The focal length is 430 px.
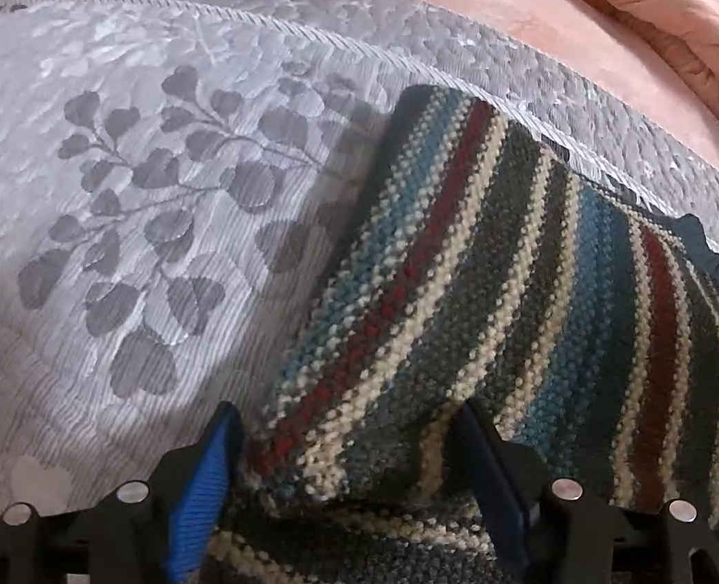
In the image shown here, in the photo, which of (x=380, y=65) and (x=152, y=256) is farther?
(x=380, y=65)

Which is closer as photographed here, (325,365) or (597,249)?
(325,365)

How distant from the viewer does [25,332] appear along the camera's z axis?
0.113 meters

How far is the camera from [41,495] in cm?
8.9

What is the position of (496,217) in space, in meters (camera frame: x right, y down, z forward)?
(0.051, -0.028, 0.151)

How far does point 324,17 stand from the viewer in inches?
10.00

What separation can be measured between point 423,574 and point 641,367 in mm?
107

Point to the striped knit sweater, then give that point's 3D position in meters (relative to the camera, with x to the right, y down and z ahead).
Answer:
(542,311), at (0.063, 0.006, 0.137)

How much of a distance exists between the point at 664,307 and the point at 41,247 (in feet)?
0.838

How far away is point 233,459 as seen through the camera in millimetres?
101

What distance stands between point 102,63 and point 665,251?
0.327 meters

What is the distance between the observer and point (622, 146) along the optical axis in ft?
0.865

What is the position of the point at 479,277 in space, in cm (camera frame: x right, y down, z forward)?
(3.9, -0.5, 13.6)

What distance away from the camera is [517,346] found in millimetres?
128

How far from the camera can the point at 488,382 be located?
120 mm

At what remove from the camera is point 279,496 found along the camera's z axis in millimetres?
93

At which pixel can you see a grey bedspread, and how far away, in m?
(85, 214), 0.145 m

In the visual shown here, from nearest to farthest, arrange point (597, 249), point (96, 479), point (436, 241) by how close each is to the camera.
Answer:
1. point (96, 479)
2. point (436, 241)
3. point (597, 249)

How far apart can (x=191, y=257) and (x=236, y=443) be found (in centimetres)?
7.1
